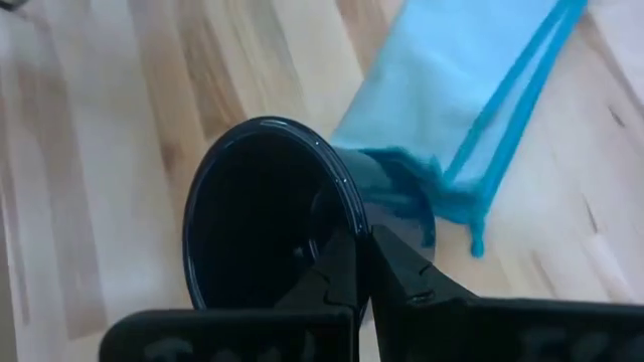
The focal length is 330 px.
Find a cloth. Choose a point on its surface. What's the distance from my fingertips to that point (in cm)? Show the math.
Where the fingertips would meet: pixel (354, 239), depth ≈ 10.9 cm
Cloth: pixel (437, 117), depth ≈ 19.2 cm
Ahead = object depth - fingertip depth = 19.2 - 10.9 = 8.3 cm
Right of the fingertips ≈ 5.7 cm
Down from the fingertips ≈ -5.8 cm
Total distance = √(ahead² + right² + down²) = √(8.3² + 5.7² + (-5.8)²) = 11.6 cm
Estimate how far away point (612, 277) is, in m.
0.170
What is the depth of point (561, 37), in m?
0.180
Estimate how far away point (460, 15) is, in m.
0.195
